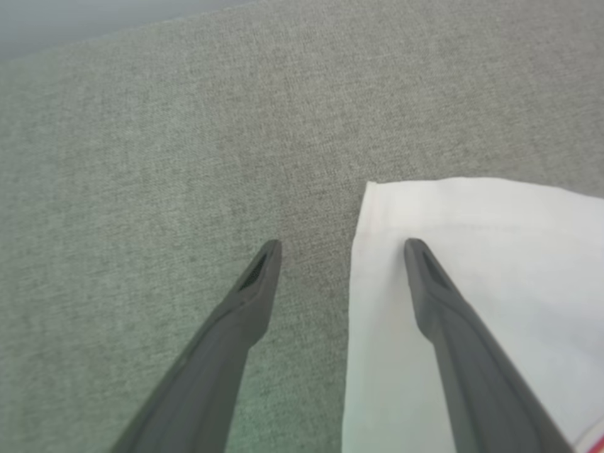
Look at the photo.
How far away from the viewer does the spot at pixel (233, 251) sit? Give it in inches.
4.4

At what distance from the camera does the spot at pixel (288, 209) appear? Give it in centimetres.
11.5

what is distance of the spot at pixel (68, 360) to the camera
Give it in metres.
0.106

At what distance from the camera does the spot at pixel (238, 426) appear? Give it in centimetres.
9.7

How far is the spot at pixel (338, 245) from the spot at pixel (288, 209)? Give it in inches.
0.9

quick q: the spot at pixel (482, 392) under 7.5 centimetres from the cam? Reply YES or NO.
YES

